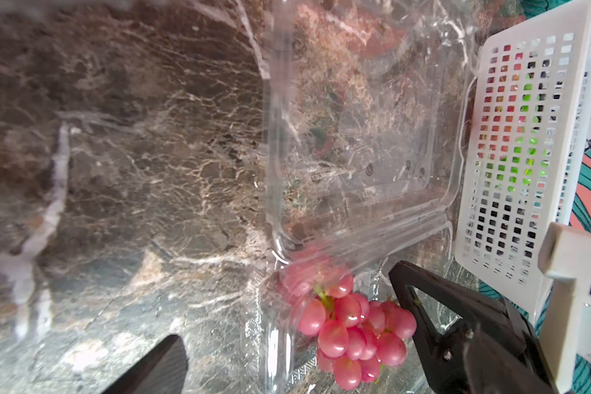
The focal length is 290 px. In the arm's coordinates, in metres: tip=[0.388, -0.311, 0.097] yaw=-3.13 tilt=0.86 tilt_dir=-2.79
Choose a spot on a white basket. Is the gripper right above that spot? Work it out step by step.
White basket: at (540, 60)
Going straight down, the gripper lands at: (211, 270)
Error right in the image ≈ 0.318 m
Error up in the image ≈ 0.123 m
Image right, in the arm's axes = (cos(yaw), sin(yaw)) = (cos(-3.13), sin(-3.13)) = (-1.000, -0.012)
Image up, in the arm's axes = (-sin(yaw), cos(yaw)) = (0.012, -1.000)
Move = error right * image right + error up * image up = 0.318 * (-1.000, -0.012) + 0.123 * (0.012, -1.000) = (-0.317, -0.127) m
Goal = tip + move = (0.388, -0.311) + (-0.317, -0.127) = (0.071, -0.438) m
Length of the move = sqrt((-0.317)^2 + (-0.127)^2) = 0.341 m
Lined up (within 0.02 m)? 0.341 >= 0.02, so no
